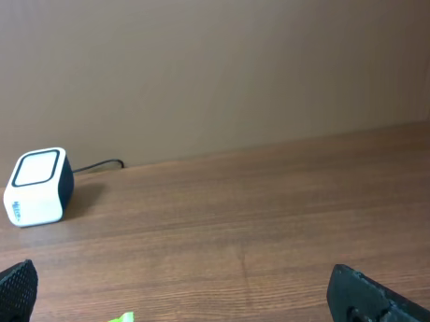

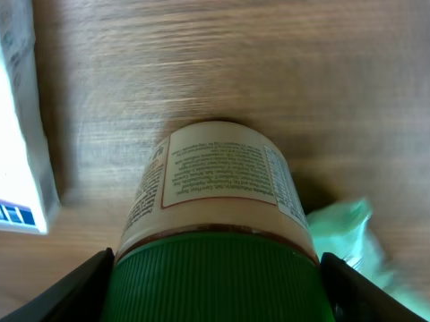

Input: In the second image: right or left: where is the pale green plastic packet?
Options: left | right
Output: right
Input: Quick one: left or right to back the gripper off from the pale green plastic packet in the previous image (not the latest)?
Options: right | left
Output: right
